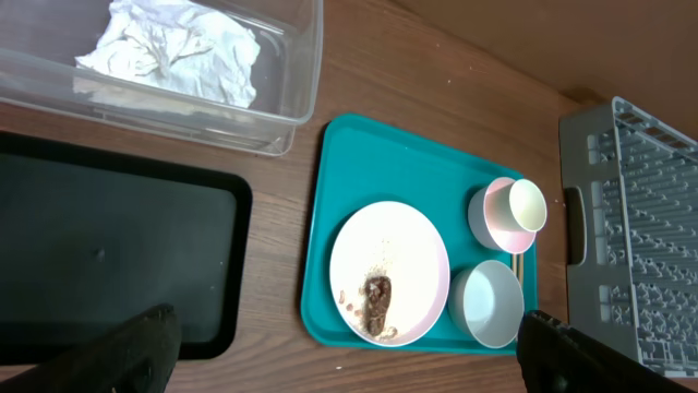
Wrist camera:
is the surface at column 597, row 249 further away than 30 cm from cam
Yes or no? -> yes
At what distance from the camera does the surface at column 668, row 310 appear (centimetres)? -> ~68.0 cm
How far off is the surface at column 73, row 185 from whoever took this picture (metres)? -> ~0.344 m
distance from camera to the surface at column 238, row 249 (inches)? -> ~15.5 in
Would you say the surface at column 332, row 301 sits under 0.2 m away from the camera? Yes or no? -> no
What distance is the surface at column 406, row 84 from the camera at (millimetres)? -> ~571 mm
